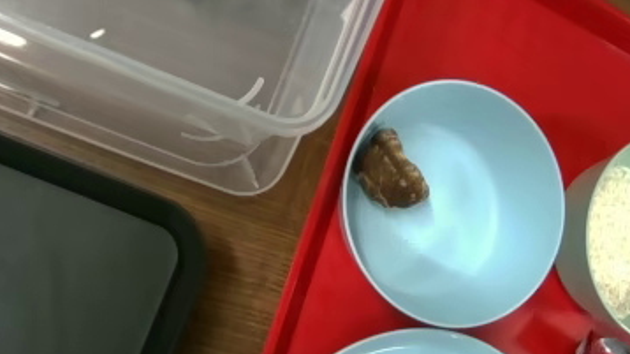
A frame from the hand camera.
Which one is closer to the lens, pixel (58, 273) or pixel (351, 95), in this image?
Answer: pixel (58, 273)
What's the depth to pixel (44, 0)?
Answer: 28.2 cm
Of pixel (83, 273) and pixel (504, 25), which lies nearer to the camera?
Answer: pixel (83, 273)
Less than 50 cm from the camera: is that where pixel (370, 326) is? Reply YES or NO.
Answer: YES
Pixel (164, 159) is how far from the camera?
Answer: 28.5 cm
